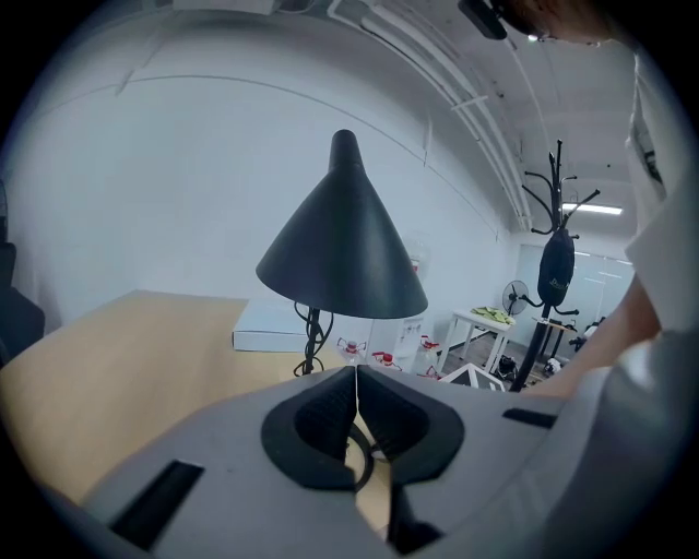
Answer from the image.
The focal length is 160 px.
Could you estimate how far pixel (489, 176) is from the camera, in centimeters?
210.9
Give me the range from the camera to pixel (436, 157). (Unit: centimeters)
138.6
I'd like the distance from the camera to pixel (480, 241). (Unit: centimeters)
212.1
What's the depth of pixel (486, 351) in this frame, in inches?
94.6
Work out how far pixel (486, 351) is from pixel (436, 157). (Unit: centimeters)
318.2
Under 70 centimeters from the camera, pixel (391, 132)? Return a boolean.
false
